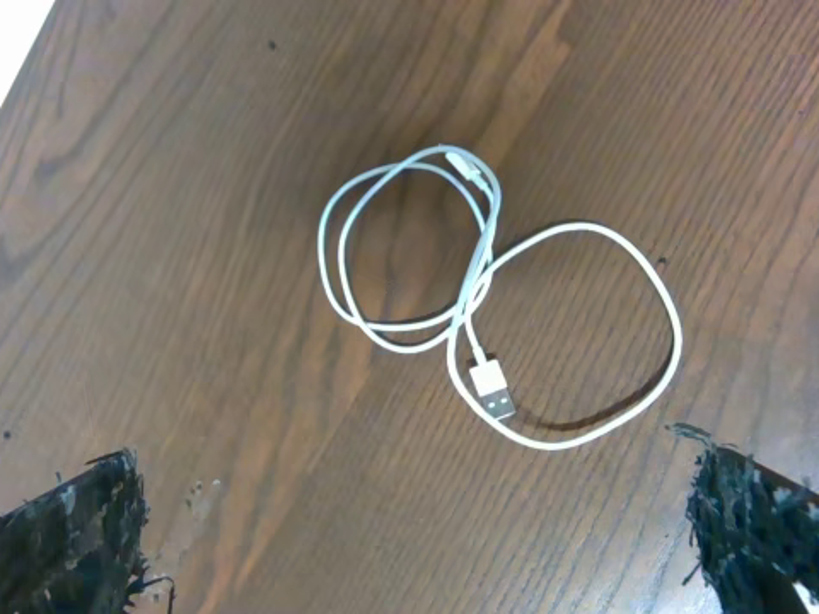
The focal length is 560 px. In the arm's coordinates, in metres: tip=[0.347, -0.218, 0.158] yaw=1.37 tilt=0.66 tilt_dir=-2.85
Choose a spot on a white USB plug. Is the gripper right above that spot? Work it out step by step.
White USB plug: at (488, 381)
Spot straight below the gripper: (534, 431)
Gap right in the image ≈ -0.020 m
Gap up in the image ≈ 0.023 m
Image right, in the arm's axes = (cos(yaw), sin(yaw)) = (cos(1.37), sin(1.37)) = (0.199, 0.980)
Image up, in the arm's axes = (-sin(yaw), cos(yaw)) = (-0.980, 0.199)
Move = gap right × image right + gap up × image up = -0.020 × (0.199, 0.980) + 0.023 × (-0.980, 0.199) = (-0.027, -0.015) m
New position = tip + move = (0.347, -0.218) + (-0.027, -0.015) = (0.320, -0.233) m
Length of the move = √((-0.027)² + (-0.015)²) = 0.031 m
Lined up (within 0.02 m)? 0.031 ≥ 0.02, so no
